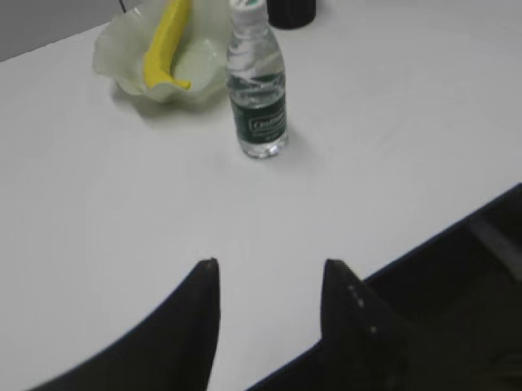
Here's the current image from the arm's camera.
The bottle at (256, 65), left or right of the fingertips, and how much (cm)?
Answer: left 0.9 cm
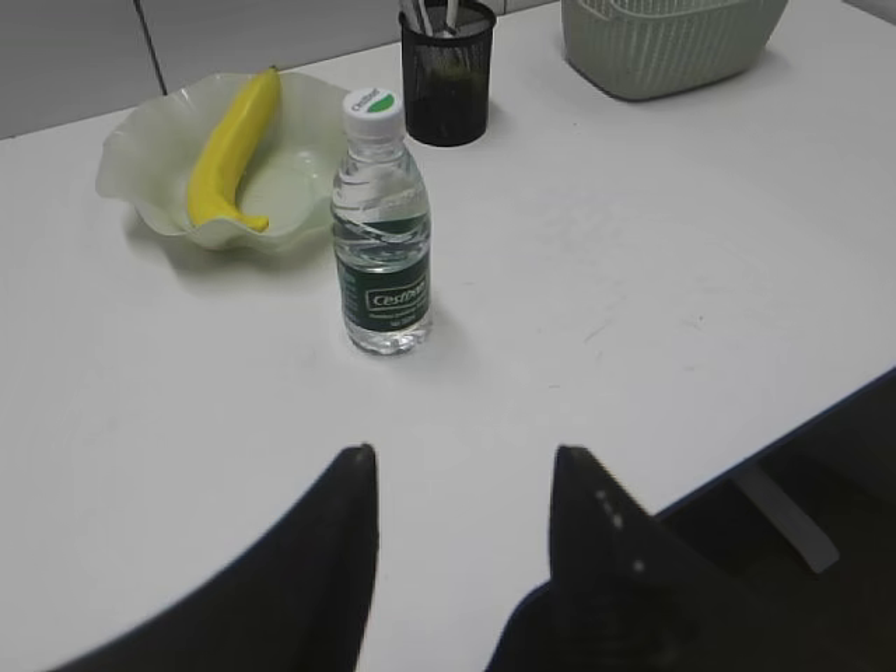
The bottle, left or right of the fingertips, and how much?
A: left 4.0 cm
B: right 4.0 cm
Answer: A
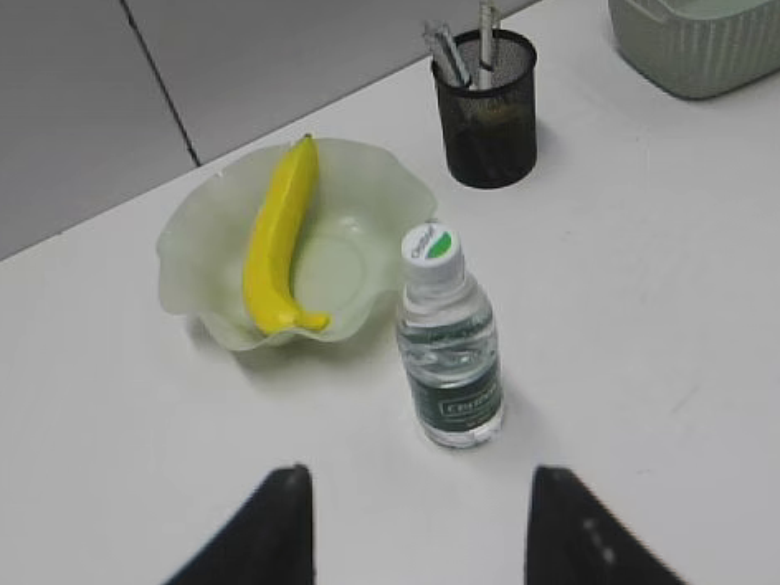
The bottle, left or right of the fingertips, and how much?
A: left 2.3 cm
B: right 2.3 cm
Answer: B
